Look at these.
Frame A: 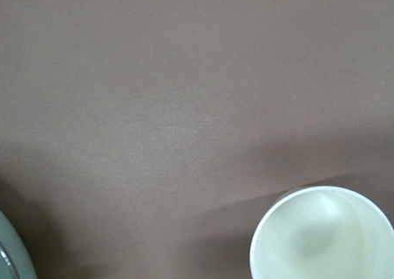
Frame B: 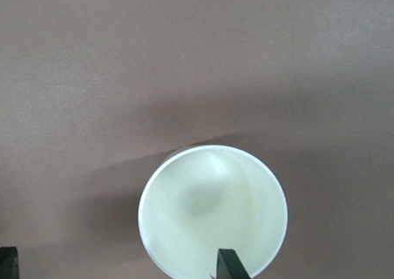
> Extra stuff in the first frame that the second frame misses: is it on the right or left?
Left.
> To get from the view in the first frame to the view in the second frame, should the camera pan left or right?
Right.
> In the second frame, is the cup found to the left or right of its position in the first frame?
Left.
